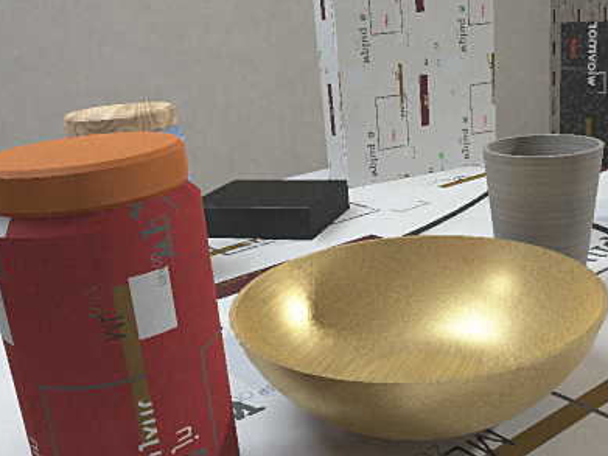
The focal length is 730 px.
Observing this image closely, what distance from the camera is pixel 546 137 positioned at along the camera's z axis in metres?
0.460

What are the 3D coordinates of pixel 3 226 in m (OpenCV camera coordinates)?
(-0.093, 0.000, 0.237)

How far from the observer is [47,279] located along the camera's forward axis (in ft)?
0.767

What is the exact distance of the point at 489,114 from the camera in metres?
0.843

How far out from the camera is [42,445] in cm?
25.9

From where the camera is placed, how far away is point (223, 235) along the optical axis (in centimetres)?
66.2

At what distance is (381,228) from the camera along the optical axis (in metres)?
0.646

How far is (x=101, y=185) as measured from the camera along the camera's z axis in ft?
0.757

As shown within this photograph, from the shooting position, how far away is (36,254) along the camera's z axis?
0.760 ft

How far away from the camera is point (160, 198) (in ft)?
0.807

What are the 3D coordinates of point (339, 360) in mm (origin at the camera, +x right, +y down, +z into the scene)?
(20, 72, 394)

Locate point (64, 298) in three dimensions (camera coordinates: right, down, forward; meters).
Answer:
(-0.074, 0.022, 0.235)
